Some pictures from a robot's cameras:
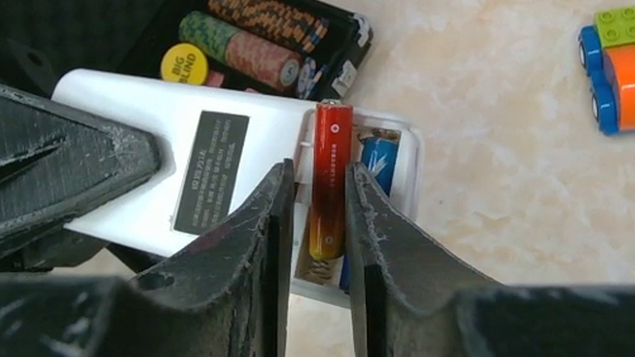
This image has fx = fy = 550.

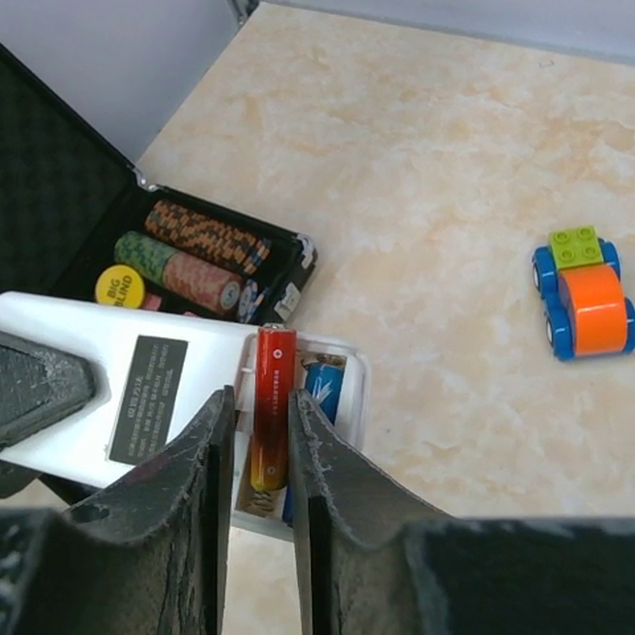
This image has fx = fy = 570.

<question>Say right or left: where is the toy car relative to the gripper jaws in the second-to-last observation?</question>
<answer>Right</answer>
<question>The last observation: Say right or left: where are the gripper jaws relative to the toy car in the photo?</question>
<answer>Left</answer>
